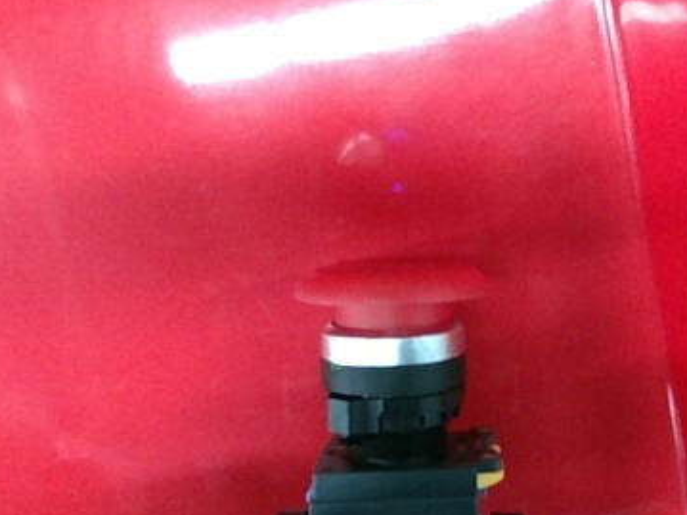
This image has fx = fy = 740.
In this picture, how far from the camera is the red-capped switch seen at (x=395, y=427), in inches?
5.4
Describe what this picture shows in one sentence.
A push-button switch with a wide red mushroom-shaped cap, a silver ring and a black body is seen from the side against a shiny red surface.
Find the distance between the surface at (x=626, y=410) and the camera. (in inches)
6.7
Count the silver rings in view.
One silver ring
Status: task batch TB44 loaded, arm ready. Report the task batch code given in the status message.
TB44
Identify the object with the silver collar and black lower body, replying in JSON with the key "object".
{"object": "push-button switch"}
